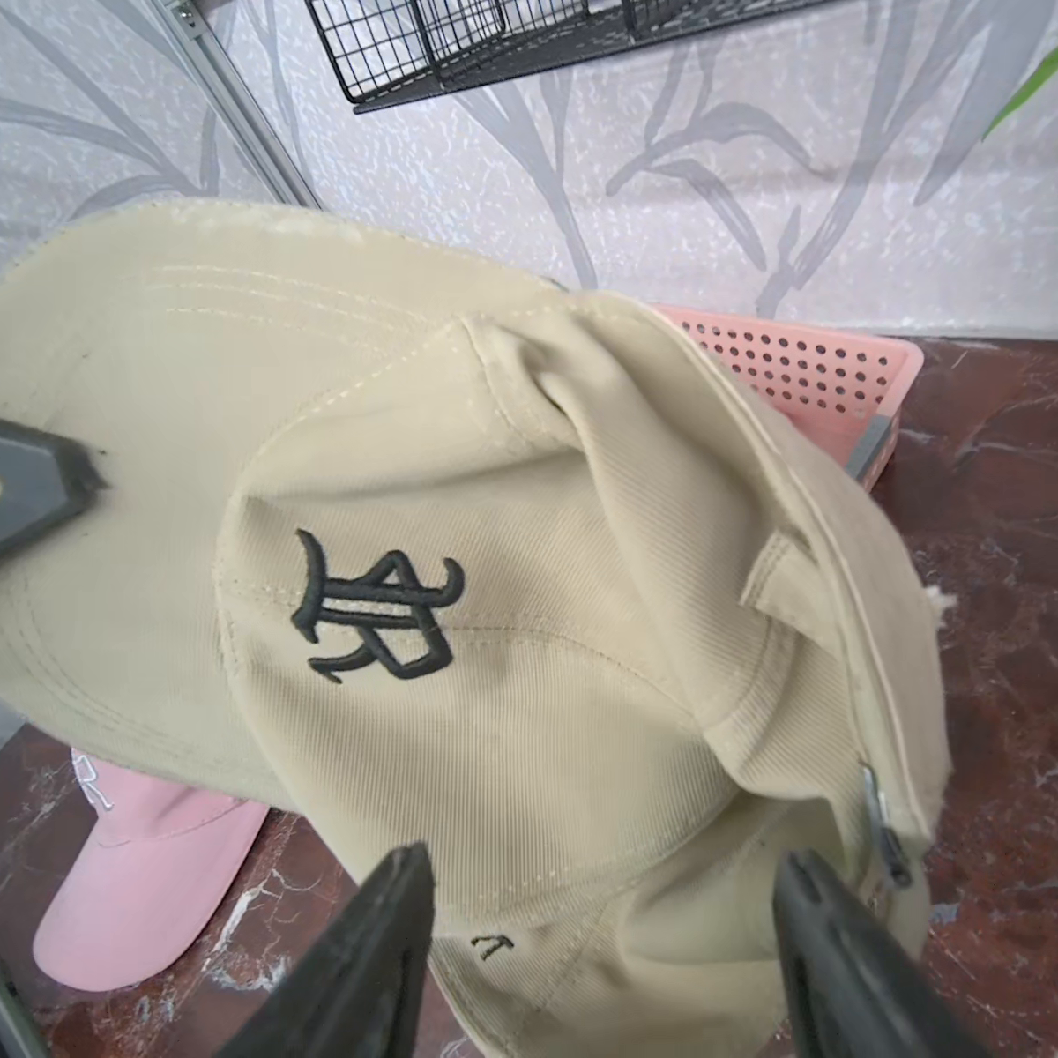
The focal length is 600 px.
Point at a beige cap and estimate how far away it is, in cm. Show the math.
Pixel: (468, 585)
Edges: (311, 819), (670, 325)
Apparent span = sqrt((670 - 311)^2 + (819 - 325)^2) = 611 px
Physical span ≈ 14.1 cm
Distance = focal length * physical span / apparent span = 600 * 14.1 / 611 = 13.8 cm
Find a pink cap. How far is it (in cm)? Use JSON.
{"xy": [145, 887], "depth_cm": 40.8}
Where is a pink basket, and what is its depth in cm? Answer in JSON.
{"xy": [832, 376], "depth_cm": 44.5}
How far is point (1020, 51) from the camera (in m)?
0.388
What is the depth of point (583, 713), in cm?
14.8
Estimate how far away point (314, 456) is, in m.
0.139
